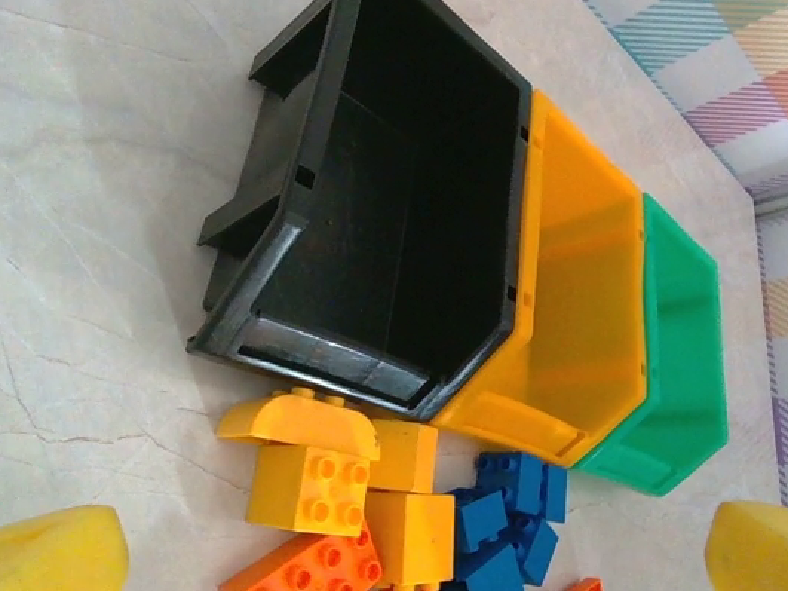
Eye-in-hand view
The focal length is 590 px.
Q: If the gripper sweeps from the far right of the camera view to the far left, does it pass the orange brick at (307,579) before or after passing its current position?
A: After
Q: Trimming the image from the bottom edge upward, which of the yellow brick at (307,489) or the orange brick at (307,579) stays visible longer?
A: The yellow brick
